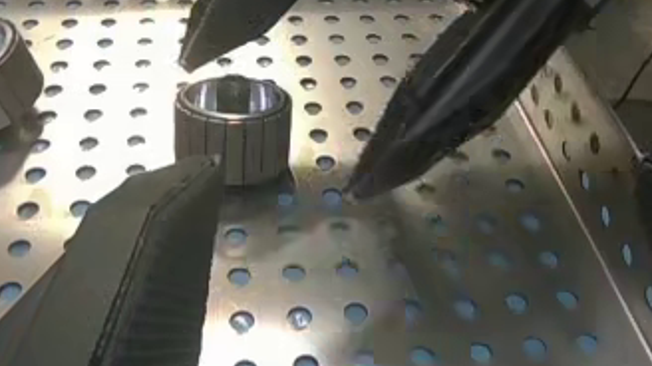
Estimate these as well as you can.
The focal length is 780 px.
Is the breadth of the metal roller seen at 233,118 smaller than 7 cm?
yes
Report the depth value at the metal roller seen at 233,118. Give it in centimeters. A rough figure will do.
Depth: 22 cm.
